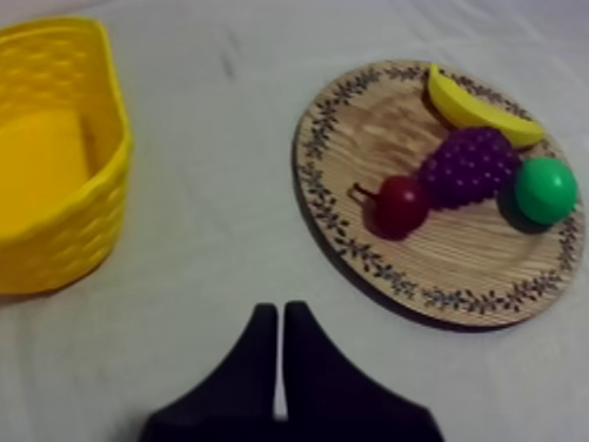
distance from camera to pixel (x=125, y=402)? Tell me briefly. From the lens, pixel (x=125, y=402) is about 30.2 cm away.
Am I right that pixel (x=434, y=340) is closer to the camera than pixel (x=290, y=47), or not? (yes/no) Yes.
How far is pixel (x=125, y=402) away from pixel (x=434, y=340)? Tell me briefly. From pixel (x=125, y=402) to pixel (x=434, y=340) it is 25.1 cm.
